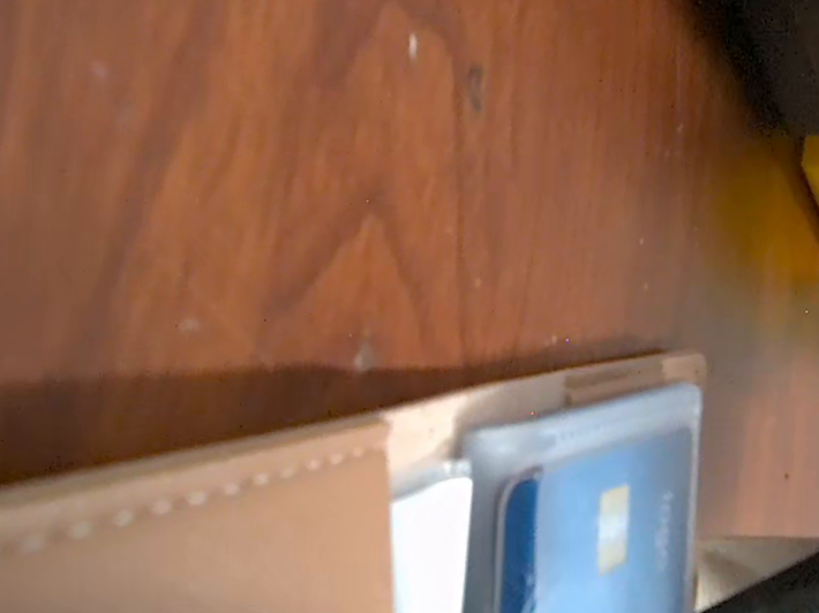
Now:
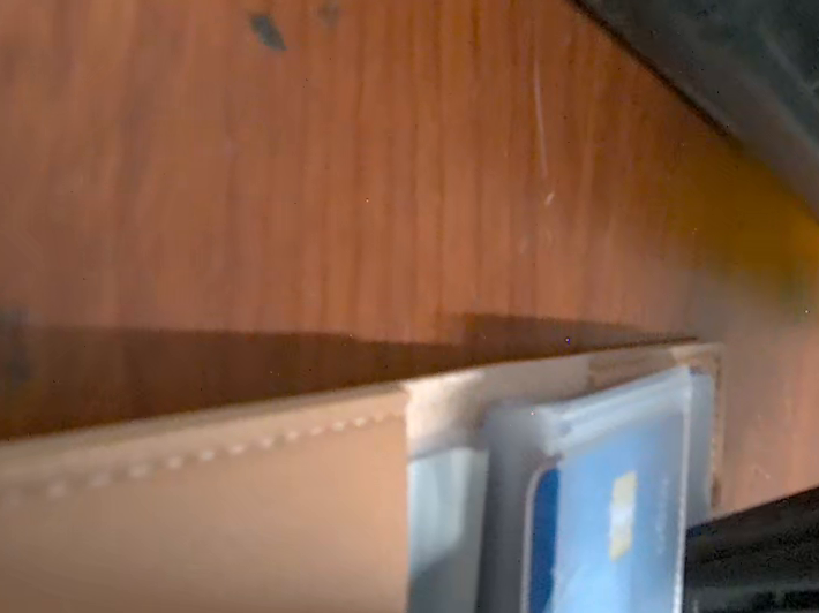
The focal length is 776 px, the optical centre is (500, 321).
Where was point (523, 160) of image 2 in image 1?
[668, 102]
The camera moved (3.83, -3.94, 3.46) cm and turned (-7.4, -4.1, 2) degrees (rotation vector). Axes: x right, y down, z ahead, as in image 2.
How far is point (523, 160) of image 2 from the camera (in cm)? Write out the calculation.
In image 1: (668, 102)
Lens distortion: small, but non-square pixels can throw off triangulation
Depth ≈ 10.7 cm
